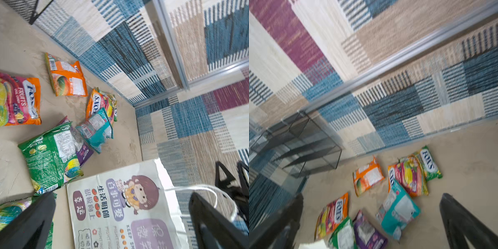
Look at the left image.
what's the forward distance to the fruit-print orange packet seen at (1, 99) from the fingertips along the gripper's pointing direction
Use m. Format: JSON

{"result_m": 0.228}

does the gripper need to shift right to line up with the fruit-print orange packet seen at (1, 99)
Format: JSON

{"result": false}

